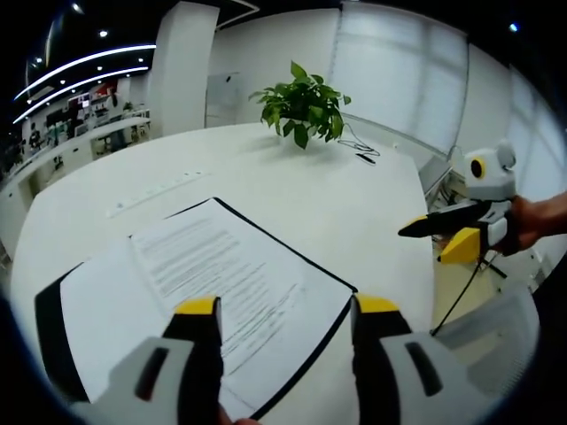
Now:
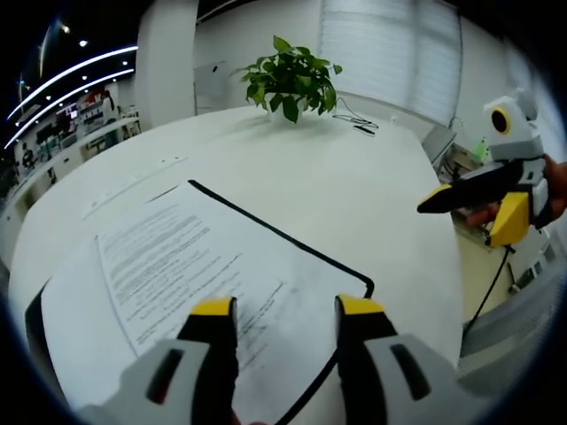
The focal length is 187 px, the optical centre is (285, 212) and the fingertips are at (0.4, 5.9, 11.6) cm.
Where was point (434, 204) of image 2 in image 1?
[412, 231]
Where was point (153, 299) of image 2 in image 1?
[195, 293]
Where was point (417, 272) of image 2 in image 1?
[396, 284]
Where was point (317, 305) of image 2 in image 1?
[319, 305]
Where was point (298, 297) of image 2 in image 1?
[305, 300]
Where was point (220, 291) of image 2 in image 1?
[249, 290]
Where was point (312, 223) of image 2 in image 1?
[315, 240]
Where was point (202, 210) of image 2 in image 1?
[230, 225]
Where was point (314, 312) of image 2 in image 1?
[316, 309]
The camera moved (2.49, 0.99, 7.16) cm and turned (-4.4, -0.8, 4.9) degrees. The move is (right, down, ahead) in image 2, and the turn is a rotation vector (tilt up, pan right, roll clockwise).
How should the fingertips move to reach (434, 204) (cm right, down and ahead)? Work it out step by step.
Match in image 1: (412, 231)
Lens distortion: too large to triangulate
Depth by eye ≈ 14.5 cm
Right of the camera ≈ 15.1 cm
Down from the camera ≈ -0.8 cm
Offset = (right, down, depth) - fingertips = (15.1, -0.8, 14.5) - (0.4, 5.9, 11.6) = (14.7, -6.7, 2.9) cm
If I closed now, would that point be between the fingertips? no
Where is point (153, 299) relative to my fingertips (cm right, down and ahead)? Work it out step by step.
Match in image 1: (195, 293)
Lens distortion: too large to triangulate
Depth by eye ≈ 12.4 cm
Right of the camera ≈ -11.9 cm
Down from the camera ≈ 7.9 cm
Offset = (right, down, depth) - fingertips = (-11.9, 7.9, 12.4) - (0.4, 5.9, 11.6) = (-12.3, 2.0, 0.8) cm
If I closed now, would that point be between the fingertips? no
